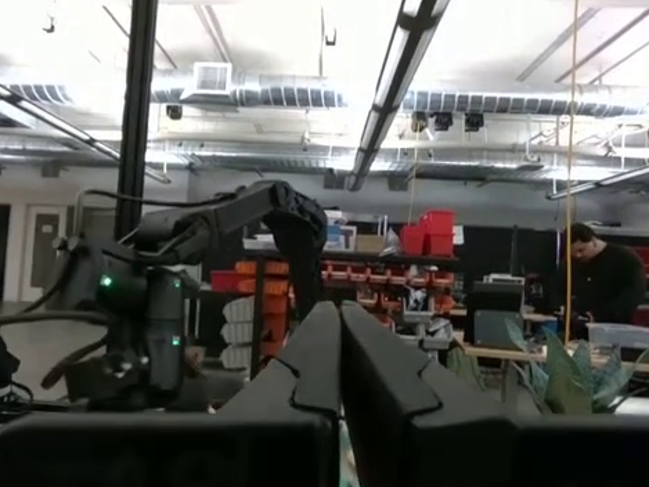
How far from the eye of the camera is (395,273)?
2293 mm

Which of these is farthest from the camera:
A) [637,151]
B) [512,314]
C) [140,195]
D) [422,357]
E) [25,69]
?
[637,151]

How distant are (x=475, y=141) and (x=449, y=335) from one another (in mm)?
2787

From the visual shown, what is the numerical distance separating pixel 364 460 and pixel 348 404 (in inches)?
0.48

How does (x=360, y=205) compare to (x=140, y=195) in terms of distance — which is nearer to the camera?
(x=140, y=195)

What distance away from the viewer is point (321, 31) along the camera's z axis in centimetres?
320.8

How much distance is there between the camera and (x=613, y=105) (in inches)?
145.70

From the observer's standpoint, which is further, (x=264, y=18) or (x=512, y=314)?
(x=264, y=18)

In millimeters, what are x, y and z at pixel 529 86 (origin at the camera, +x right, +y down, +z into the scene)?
(1600, -1233, 3645)

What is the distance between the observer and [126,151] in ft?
2.42

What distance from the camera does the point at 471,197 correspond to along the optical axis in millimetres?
4806

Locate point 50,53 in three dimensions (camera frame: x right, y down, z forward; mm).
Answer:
(-2180, -1515, 3411)

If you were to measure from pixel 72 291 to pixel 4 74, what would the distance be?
4223mm

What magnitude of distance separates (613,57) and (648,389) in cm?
257.6

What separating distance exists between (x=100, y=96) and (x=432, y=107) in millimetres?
2757

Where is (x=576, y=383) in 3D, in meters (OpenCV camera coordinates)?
(0.301, 0.168, 0.559)

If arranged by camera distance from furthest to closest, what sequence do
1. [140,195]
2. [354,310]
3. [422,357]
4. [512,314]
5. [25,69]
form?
[25,69] → [512,314] → [140,195] → [354,310] → [422,357]

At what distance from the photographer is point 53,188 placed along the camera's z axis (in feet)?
15.40

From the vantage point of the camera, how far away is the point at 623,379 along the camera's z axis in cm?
56.8

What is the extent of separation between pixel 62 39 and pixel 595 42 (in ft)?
12.90

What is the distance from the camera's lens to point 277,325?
268.8cm

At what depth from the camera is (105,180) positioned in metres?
4.74

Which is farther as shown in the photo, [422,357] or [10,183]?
[10,183]
